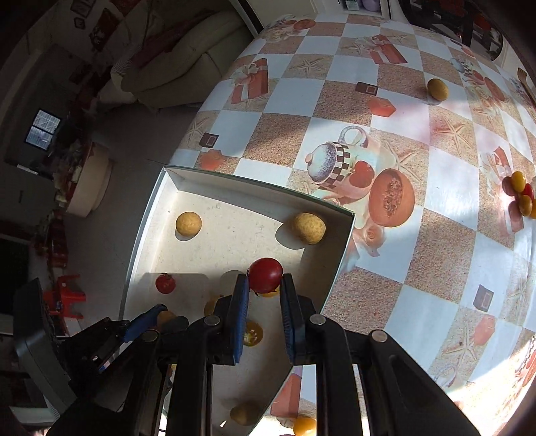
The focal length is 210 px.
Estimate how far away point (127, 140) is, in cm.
156.4
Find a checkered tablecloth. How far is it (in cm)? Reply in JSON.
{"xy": [335, 101], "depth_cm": 18.6}
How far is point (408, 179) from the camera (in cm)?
14.4
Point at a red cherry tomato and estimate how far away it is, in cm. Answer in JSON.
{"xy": [265, 275], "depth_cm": 11.5}
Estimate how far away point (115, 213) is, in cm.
137.3
